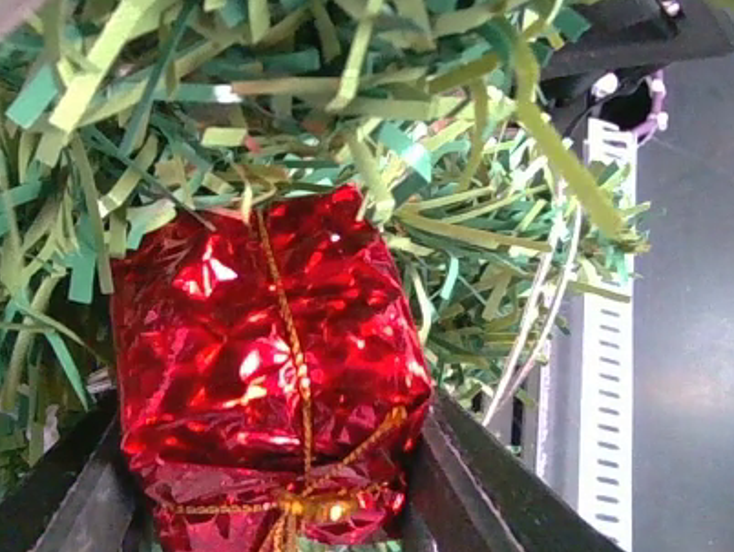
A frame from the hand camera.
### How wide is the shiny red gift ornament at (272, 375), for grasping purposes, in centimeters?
3.5cm

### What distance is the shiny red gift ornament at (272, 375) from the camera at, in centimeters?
8.1cm

